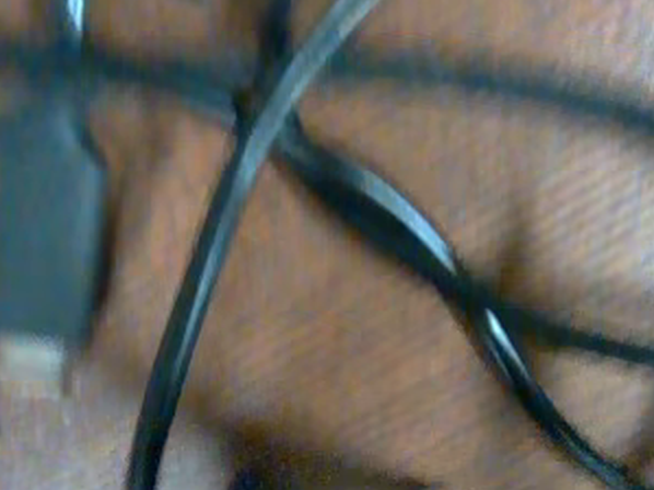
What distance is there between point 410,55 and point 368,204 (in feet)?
0.057

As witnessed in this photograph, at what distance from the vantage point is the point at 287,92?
8.2 cm

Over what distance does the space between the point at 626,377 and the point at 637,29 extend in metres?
0.042

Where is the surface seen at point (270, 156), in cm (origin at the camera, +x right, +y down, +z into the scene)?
(-0.7, -1.0, 8.4)

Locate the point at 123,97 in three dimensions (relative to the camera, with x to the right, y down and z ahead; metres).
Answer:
(-0.023, -0.017, 0.085)

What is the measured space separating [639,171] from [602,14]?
18 millimetres

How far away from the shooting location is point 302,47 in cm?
8.1

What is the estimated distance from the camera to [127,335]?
3.58 inches

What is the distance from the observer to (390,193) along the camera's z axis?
0.275ft

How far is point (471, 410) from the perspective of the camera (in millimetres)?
90

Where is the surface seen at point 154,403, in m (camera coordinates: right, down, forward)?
(-0.022, 0.020, 0.092)

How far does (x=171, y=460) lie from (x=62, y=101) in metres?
0.047

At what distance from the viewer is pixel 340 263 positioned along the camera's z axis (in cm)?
8.7

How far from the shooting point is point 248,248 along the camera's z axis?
0.088m

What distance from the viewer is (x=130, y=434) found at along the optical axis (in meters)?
0.094

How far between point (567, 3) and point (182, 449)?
7.3cm

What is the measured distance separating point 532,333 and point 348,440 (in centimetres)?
2.8

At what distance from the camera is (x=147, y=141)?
0.280ft
